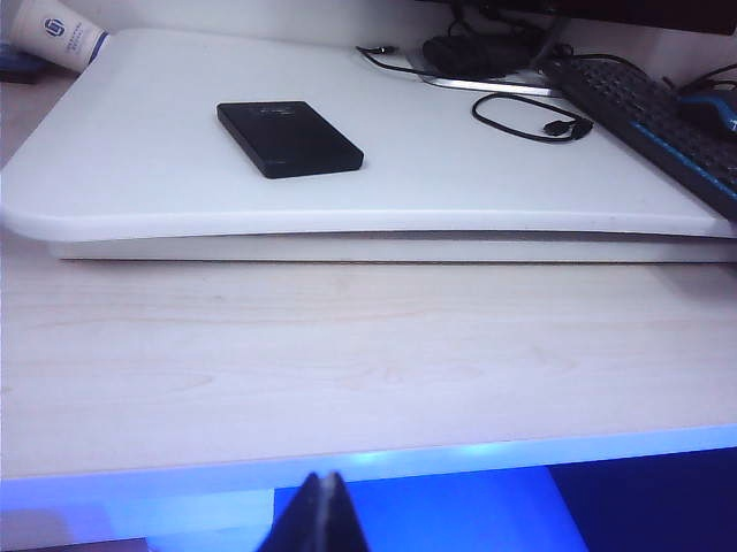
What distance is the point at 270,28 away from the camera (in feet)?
2.27

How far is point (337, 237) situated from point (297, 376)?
112mm

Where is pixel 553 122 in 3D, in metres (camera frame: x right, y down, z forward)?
(0.184, -0.163, 0.552)

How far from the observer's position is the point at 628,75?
2.173 feet

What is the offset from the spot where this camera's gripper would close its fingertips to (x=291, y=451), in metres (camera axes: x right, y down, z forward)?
(-0.035, 0.052, 0.174)

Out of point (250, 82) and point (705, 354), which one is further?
point (250, 82)

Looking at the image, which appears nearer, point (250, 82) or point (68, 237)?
point (68, 237)

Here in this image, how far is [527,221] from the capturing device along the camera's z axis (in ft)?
1.30

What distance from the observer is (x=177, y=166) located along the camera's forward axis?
37.3cm

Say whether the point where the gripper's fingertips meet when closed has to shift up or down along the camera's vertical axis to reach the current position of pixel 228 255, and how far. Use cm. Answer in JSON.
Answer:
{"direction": "up", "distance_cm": 5.3}

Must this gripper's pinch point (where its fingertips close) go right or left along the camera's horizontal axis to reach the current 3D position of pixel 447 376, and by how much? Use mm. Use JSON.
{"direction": "right", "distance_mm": 52}

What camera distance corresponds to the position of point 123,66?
0.53 m

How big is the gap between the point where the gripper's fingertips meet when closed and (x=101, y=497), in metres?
0.20

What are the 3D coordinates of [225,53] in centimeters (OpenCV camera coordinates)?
(-18.0, -26.4, 61.8)

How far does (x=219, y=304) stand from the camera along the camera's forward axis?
1.146 ft

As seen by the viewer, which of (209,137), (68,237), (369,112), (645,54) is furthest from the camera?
(645,54)

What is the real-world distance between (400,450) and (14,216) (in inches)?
10.11

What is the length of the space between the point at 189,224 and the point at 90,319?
8.3 centimetres

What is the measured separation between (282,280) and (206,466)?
15.3cm

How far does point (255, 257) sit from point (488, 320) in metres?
0.17

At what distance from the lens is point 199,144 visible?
1.334 feet

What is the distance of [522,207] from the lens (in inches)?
15.72

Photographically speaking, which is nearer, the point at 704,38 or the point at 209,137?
the point at 209,137

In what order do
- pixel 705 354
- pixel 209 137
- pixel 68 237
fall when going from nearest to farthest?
pixel 68 237
pixel 705 354
pixel 209 137

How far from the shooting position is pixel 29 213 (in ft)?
1.00

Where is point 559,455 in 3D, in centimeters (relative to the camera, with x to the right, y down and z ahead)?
(10.4, 10.3, 30.2)

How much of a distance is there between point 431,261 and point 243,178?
159 millimetres
